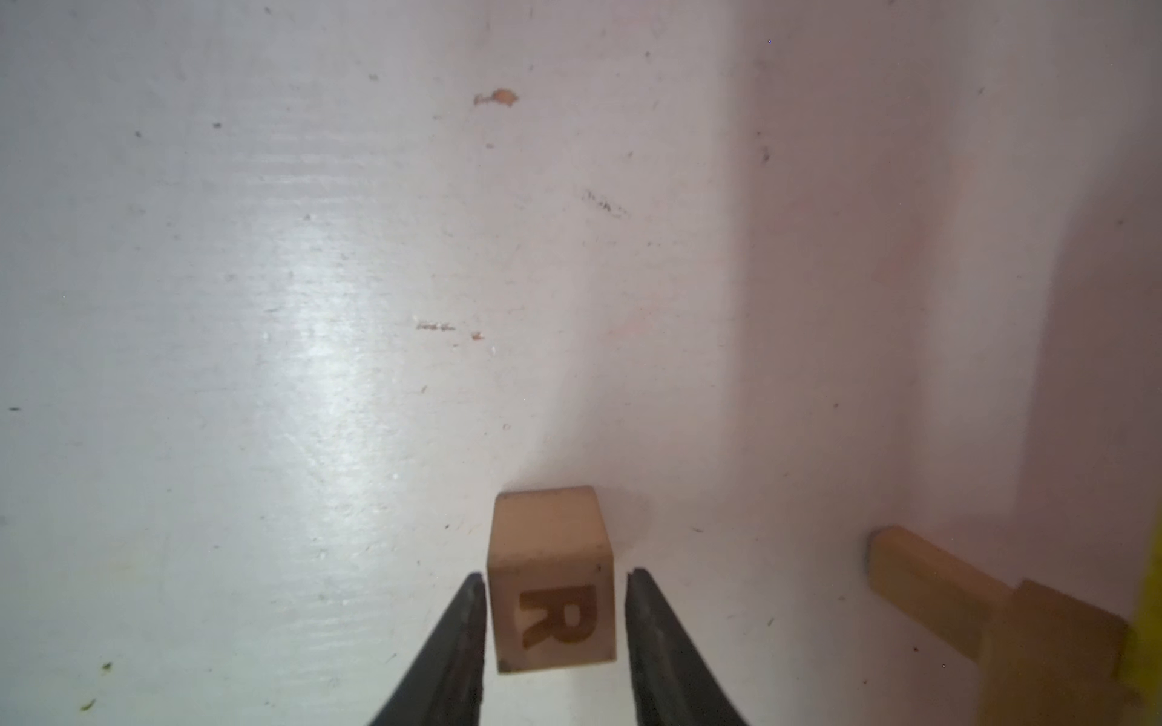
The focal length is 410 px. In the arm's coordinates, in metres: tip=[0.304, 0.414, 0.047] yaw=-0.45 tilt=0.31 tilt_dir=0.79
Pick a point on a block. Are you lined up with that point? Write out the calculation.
Block: pixel (551, 553)
Going straight down, the gripper lands at: (566, 594)
Error right in the image ≈ -0.004 m
Error up in the image ≈ 0.013 m
Image right, in the arm's axes = (cos(yaw), sin(yaw)) = (cos(-0.45), sin(-0.45)) = (0.900, -0.435)
Image up, in the arm's axes = (-sin(yaw), cos(yaw)) = (0.435, 0.900)
Move = error right * image right + error up * image up = -0.004 * (0.900, -0.435) + 0.013 * (0.435, 0.900) = (0.002, 0.013) m
New position = tip + move = (0.304, 0.414) + (0.002, 0.013) = (0.306, 0.427) m
Distance to move = sqrt(0.002^2 + 0.013^2) = 0.013 m
Lined up (within 0.02 m)? 0.013 < 0.02, so yes
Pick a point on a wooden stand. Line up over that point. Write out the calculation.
Wooden stand: pixel (1043, 644)
Going straight down, the gripper lands at: (566, 594)
Error right in the image ≈ 0.106 m
Error up in the image ≈ -0.008 m
Image right, in the arm's axes = (cos(yaw), sin(yaw)) = (cos(-0.45), sin(-0.45)) = (0.900, -0.435)
Image up, in the arm's axes = (-sin(yaw), cos(yaw)) = (0.435, 0.900)
Move = error right * image right + error up * image up = 0.106 * (0.900, -0.435) + (-0.008) * (0.435, 0.900) = (0.092, -0.053) m
New position = tip + move = (0.304, 0.414) + (0.092, -0.053) = (0.396, 0.361) m
Distance to move = sqrt(0.092^2 + (-0.053)^2) = 0.106 m
Lined up to begin with (within 0.02 m)? 0.106 >= 0.02, so no
